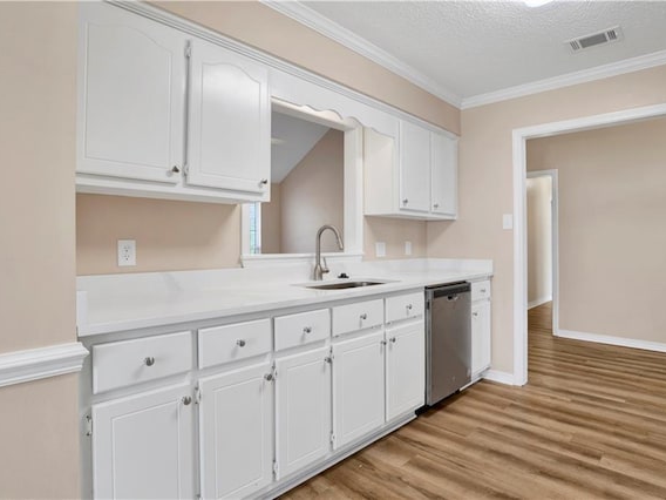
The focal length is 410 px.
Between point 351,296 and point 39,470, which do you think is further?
point 351,296

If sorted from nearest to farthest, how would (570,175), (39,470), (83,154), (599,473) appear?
(39,470) → (83,154) → (599,473) → (570,175)

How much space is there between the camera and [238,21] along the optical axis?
2.00 metres

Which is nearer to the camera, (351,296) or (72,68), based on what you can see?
(72,68)

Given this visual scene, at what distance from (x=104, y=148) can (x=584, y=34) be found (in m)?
2.81

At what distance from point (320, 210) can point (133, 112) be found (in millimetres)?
2412

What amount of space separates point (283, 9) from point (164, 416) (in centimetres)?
202

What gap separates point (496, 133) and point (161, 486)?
347 centimetres

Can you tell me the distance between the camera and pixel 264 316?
174cm

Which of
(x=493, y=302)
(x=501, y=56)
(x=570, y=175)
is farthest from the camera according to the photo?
(x=570, y=175)

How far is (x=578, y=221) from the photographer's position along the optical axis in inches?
194

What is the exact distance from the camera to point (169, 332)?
1440 millimetres

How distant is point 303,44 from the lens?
2325 millimetres

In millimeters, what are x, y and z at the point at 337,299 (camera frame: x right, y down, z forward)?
(20, 247, 2053)

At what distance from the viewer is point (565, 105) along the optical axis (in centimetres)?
326

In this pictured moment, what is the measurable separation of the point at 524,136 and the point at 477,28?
1.26 metres

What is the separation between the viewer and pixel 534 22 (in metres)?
2.45

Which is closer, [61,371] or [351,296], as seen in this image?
[61,371]

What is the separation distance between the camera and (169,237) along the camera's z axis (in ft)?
6.69

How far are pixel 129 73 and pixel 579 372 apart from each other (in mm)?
4051

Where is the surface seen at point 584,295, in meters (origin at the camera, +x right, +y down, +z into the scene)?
(2.97, 0.53, 4.89)

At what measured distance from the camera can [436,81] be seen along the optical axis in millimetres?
3320

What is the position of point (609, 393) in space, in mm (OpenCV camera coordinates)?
(2117, 1102, 3168)
